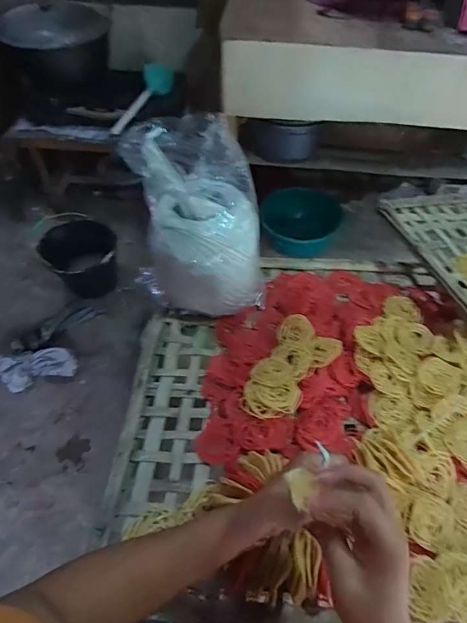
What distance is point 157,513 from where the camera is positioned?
514 millimetres

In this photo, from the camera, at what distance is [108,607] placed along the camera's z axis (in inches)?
13.62

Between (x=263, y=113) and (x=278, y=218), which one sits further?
(x=278, y=218)

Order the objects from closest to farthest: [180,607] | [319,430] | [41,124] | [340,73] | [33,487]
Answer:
[180,607] < [319,430] < [33,487] < [340,73] < [41,124]

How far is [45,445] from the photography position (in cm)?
154.8

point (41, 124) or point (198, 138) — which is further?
point (41, 124)

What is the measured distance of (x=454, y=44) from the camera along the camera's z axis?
4.984 ft

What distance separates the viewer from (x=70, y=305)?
1.863 metres

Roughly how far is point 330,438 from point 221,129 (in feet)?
1.558

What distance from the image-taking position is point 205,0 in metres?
1.940

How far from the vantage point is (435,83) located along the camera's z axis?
1.620 meters

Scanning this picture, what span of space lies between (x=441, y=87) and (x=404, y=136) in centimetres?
32.3

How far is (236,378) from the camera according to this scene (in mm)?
616

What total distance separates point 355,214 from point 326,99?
639 mm

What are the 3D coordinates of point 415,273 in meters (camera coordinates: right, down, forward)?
(0.365, -0.076, 0.760)

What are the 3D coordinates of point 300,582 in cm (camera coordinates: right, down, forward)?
(7.4, 29.5, 41.2)

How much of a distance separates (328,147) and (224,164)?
154.9 cm

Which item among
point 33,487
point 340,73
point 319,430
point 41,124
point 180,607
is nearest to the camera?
point 180,607

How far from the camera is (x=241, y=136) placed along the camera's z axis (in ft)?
5.783

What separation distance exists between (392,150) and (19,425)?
2.167 meters

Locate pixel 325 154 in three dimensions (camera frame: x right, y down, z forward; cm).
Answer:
(46.7, -78.0, 196.1)

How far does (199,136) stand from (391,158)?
1.766 metres
